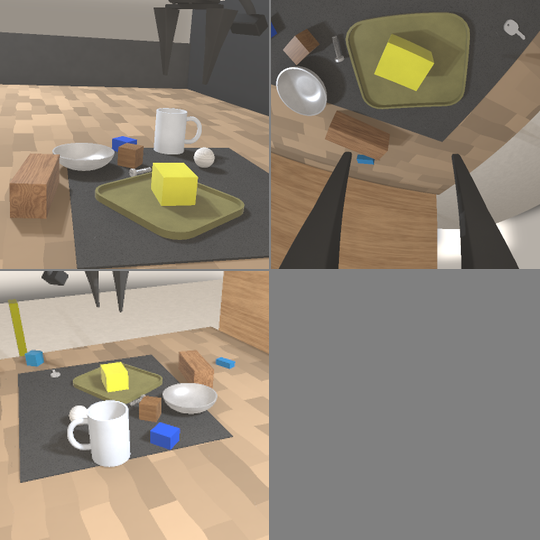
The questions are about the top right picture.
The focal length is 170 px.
The distance from the camera to the tray is 22 cm.
In the photo, the bolt is found to the left of the gripper.
The bolt lies at roughly 24 cm from the camera.
The gripper's remaining advance to be level with the bowl is 19 cm.
Lining my fingers up with the tray takes a sideways move of 3 cm to the right.
The key is located 25 cm from the end effector's fingertips.
